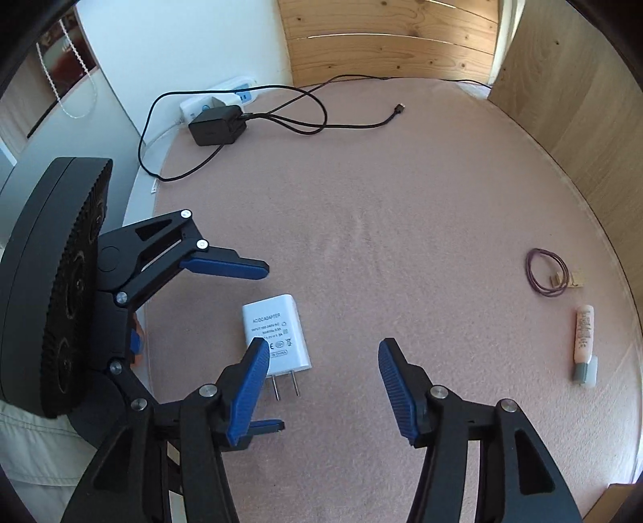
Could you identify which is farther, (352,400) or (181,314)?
(181,314)

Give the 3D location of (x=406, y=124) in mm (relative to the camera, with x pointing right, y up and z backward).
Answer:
(105, 194, -256)

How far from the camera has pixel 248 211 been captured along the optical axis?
0.214 m

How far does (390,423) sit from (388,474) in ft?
0.123

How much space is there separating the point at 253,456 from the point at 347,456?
0.205 feet

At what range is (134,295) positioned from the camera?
107 mm

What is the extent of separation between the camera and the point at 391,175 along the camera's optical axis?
21.8 cm

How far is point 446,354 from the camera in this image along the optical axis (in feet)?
0.490

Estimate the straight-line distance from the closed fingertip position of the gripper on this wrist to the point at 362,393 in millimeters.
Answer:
47

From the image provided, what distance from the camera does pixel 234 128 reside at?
0.825ft

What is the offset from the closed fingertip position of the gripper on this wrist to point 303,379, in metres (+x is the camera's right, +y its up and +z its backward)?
(-0.014, -0.029, -0.023)

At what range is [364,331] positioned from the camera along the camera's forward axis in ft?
0.531

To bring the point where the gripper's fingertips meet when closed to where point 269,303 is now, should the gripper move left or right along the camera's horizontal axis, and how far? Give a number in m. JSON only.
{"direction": "left", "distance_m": 0.034}

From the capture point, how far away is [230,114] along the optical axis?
9.33 inches

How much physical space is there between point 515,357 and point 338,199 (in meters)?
0.198

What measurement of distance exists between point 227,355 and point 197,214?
146 mm

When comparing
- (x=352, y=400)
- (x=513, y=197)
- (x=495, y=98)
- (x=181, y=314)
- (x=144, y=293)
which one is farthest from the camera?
(x=495, y=98)

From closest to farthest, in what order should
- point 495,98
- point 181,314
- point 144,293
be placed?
point 144,293
point 181,314
point 495,98

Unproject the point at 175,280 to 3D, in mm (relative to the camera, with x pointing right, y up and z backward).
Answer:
(-130, -1, -192)

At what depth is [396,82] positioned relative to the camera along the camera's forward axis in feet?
1.050

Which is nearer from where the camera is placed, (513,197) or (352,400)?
(352,400)

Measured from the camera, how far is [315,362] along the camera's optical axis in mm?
156

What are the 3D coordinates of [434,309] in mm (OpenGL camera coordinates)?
(80, -22, -163)

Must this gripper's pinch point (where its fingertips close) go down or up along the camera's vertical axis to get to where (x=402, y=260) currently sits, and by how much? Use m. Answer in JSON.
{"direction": "up", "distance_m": 0.050}

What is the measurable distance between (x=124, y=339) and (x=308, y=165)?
0.220m

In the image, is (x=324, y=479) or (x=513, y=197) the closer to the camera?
(x=324, y=479)
